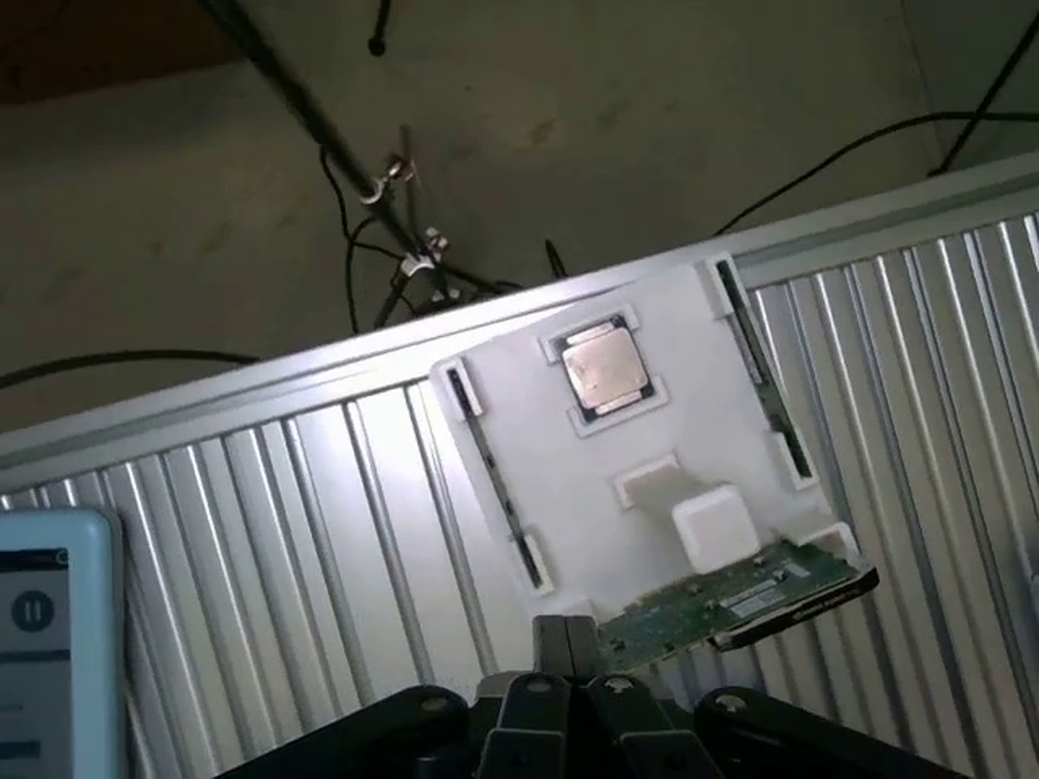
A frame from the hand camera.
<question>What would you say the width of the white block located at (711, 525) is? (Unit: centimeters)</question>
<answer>approx. 2.8 centimeters</answer>
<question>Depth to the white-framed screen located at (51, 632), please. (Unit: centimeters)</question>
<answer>approx. 36.0 centimeters</answer>
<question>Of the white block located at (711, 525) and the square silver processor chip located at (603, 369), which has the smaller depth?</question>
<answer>the white block</answer>
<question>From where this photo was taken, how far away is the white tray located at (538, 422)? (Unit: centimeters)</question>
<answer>approx. 38.7 centimeters</answer>
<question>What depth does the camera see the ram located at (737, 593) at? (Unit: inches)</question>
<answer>approx. 13.3 inches</answer>
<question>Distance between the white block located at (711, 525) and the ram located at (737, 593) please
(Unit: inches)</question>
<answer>approx. 4.6 inches</answer>
